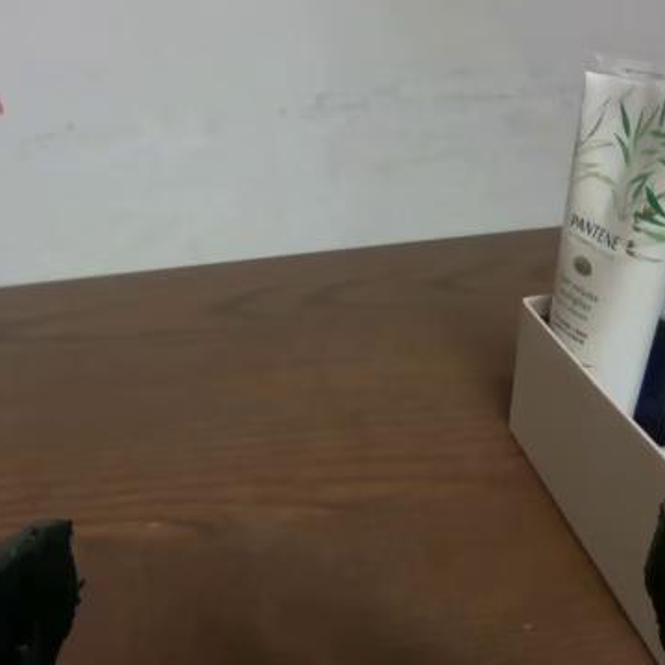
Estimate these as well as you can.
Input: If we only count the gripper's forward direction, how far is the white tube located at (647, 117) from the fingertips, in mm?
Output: Approximately 179 millimetres
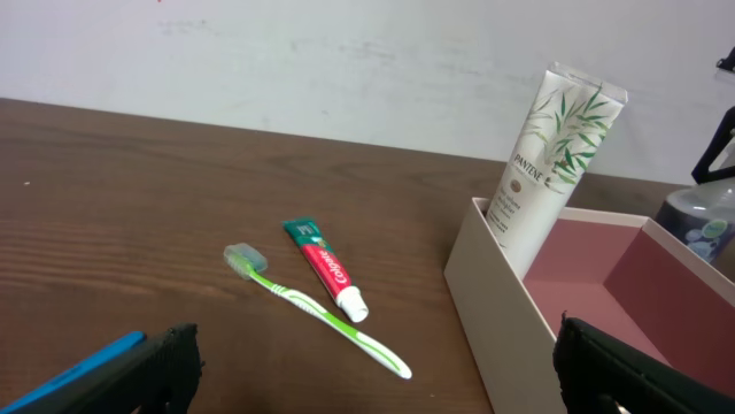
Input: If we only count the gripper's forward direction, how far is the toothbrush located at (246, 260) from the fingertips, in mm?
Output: Approximately 200 millimetres
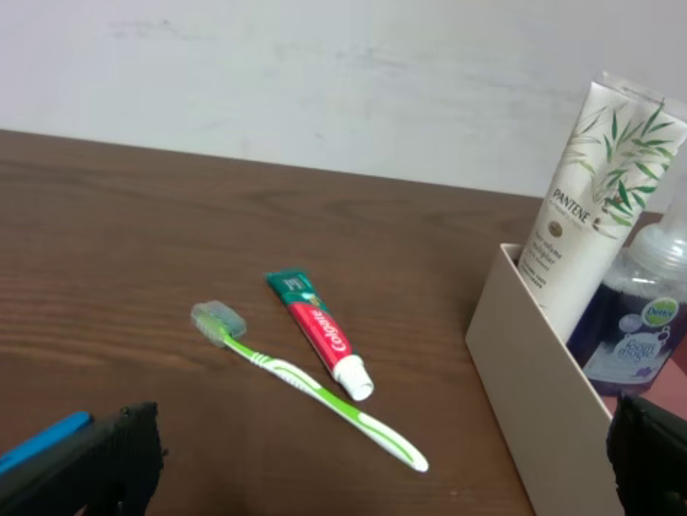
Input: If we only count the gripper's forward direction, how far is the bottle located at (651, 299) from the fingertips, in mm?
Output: Approximately 186 millimetres
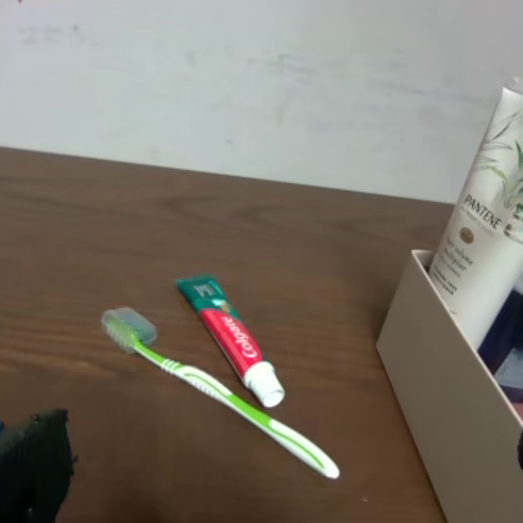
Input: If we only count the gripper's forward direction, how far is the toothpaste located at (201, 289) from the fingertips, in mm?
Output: Approximately 257 millimetres
